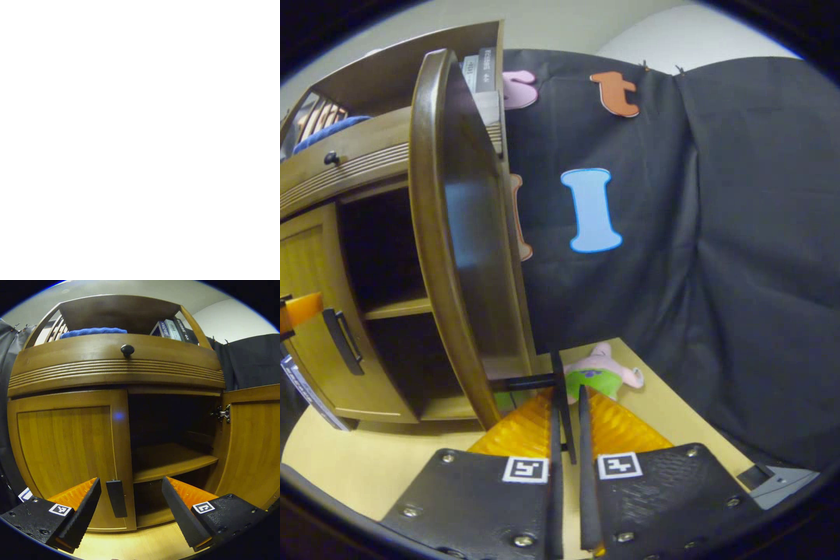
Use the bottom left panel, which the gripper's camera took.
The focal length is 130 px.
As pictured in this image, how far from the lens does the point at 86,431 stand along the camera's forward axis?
21.0cm

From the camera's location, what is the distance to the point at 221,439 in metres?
0.296

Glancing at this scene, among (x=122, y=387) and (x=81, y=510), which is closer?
(x=81, y=510)

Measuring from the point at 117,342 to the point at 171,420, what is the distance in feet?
1.442

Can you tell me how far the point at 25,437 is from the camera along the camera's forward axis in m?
0.174

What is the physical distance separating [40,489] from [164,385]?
1.317ft

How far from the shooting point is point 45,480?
189 mm

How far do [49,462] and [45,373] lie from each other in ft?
0.675

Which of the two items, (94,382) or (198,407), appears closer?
(94,382)

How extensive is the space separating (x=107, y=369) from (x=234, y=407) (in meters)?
0.309

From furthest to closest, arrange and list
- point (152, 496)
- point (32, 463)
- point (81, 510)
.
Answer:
point (152, 496)
point (32, 463)
point (81, 510)

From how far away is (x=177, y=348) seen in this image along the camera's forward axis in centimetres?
23.9

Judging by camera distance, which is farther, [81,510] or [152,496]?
[152,496]

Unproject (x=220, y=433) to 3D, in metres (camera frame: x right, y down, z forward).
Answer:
(0.233, 0.042, 0.299)

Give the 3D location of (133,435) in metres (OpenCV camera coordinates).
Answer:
(-0.026, 0.078, 0.548)

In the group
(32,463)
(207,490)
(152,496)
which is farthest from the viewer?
(152,496)

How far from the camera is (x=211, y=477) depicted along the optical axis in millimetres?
329

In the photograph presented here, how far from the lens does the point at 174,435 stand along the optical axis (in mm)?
567

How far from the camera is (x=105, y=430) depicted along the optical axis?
0.219 metres

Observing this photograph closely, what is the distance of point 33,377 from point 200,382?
14.02 inches

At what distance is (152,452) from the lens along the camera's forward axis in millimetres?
435

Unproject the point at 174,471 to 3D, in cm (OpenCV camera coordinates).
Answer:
(8.7, 14.2, 27.5)

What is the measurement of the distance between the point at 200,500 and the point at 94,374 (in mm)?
253
